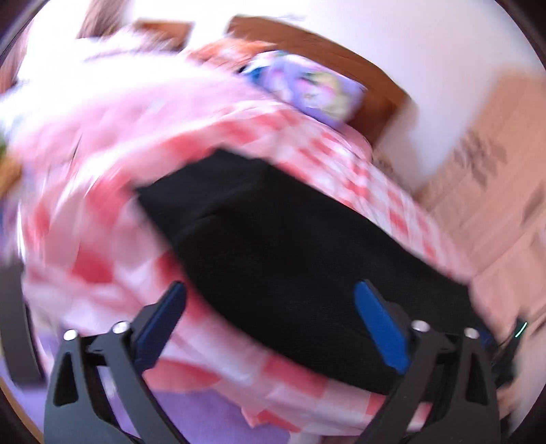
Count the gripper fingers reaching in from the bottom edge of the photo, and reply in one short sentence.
There are two gripper fingers.
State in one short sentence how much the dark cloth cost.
I can't tell from the photo what the dark cloth cost.
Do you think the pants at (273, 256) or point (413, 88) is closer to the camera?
Closer: the pants at (273, 256)
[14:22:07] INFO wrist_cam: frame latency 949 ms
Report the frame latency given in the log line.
949 ms
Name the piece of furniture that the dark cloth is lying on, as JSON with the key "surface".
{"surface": "bed"}
